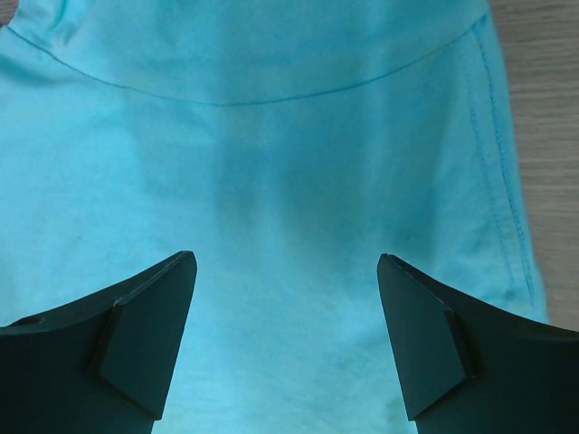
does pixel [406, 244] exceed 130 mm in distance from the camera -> yes
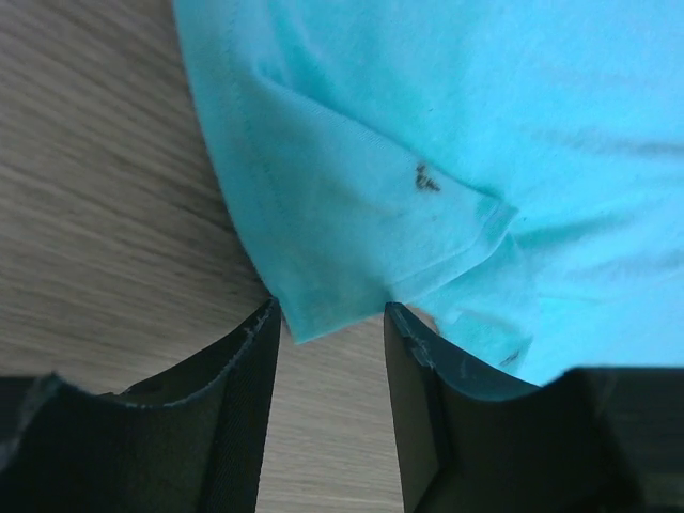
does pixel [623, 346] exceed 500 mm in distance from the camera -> no
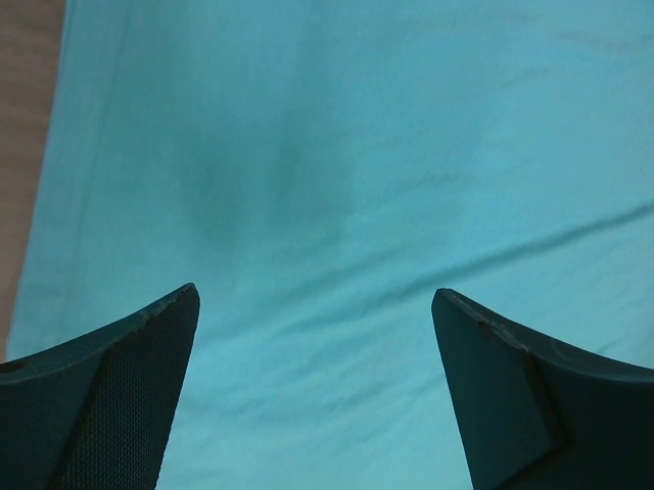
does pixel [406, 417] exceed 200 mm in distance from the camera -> yes
